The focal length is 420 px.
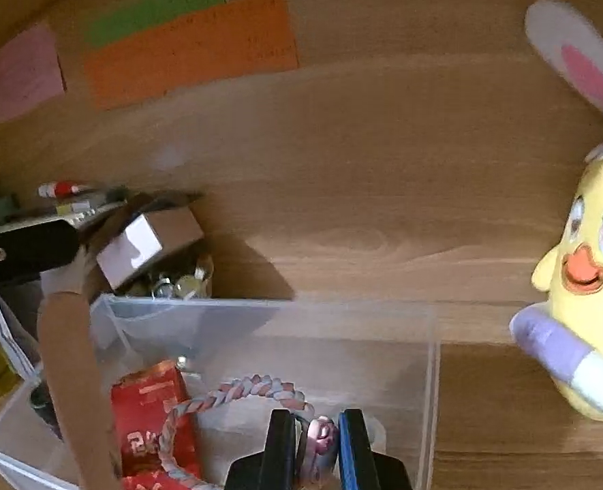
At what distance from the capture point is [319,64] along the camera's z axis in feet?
0.98

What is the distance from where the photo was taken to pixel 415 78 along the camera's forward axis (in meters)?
0.28

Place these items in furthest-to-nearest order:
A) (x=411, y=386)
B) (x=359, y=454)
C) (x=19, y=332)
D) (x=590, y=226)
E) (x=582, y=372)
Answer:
1. (x=19, y=332)
2. (x=411, y=386)
3. (x=590, y=226)
4. (x=582, y=372)
5. (x=359, y=454)

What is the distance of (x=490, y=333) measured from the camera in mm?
313

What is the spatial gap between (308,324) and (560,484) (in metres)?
0.19

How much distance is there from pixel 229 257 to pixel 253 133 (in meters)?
0.12

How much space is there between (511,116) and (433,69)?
67mm

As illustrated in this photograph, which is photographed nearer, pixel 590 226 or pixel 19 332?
pixel 590 226

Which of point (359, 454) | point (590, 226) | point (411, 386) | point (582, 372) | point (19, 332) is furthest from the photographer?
point (19, 332)

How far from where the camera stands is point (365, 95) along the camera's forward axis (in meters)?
0.30

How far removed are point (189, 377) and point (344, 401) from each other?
130mm

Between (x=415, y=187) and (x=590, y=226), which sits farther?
(x=415, y=187)

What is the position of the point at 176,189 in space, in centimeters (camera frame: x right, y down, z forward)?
(-11.7, -5.5, 38.5)

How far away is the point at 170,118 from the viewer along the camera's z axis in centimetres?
35.2

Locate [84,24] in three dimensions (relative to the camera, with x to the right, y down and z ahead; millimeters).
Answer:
(-203, -221, 323)

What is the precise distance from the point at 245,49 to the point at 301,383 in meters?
0.26

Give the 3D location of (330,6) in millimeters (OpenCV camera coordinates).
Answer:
(20, -179, 275)

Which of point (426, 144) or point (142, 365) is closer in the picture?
point (426, 144)

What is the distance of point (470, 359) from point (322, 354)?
0.12 m

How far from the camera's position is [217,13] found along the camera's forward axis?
0.974ft

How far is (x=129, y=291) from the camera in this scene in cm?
35.1

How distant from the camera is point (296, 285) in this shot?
396 mm

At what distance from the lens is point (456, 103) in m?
0.28
